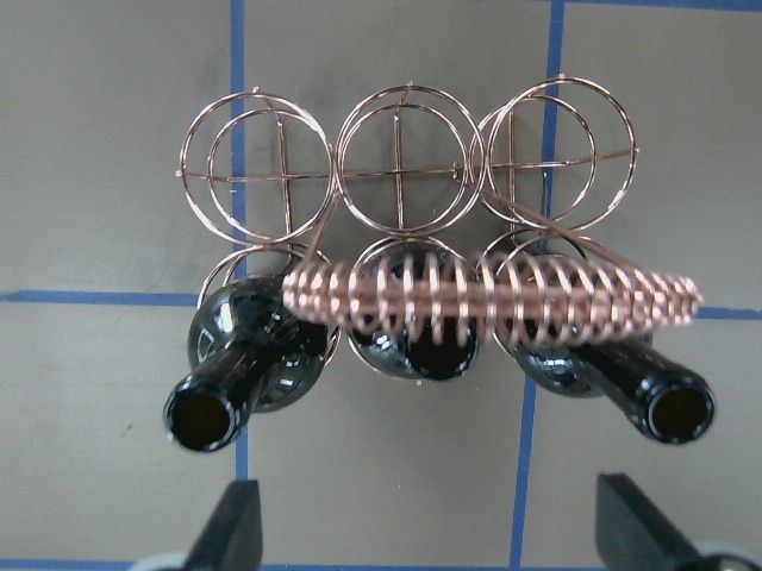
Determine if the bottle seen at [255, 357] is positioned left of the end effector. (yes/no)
Yes.
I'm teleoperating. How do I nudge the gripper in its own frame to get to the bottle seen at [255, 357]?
64 mm to the left, 24 mm up and 67 mm forward.
